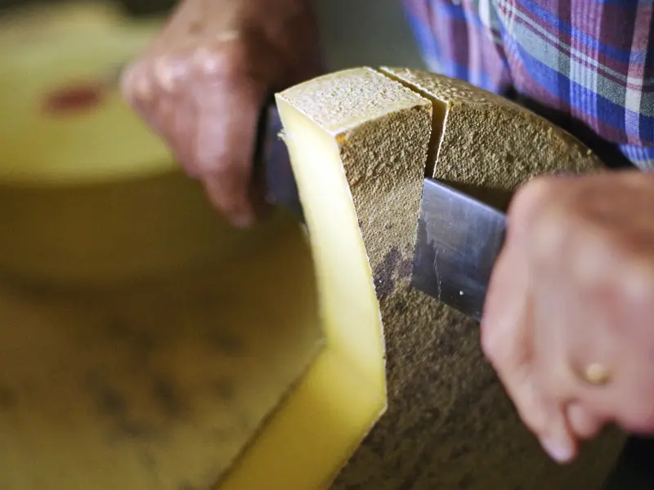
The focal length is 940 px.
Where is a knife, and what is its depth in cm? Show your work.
Location: (439, 224)
Edge pixels: (257, 149), (493, 264)
Span in the image = sqrt((493 - 257)^2 + (264 - 149)^2) = 263 px
True span: about 15.0 cm
Distance from the camera = focal length * true span / span in the image = 940 * 15.0 / 263 = 53.6 cm
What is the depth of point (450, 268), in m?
0.538
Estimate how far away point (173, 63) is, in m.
0.703
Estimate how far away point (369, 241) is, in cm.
55.1
